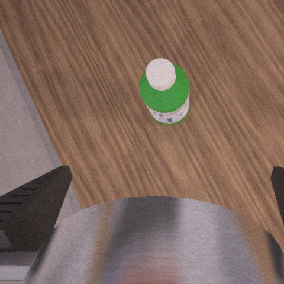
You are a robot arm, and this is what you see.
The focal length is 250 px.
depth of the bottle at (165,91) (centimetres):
27
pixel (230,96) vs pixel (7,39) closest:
pixel (230,96)
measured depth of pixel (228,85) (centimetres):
37
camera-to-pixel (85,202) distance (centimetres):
38
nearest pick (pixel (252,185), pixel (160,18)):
pixel (252,185)
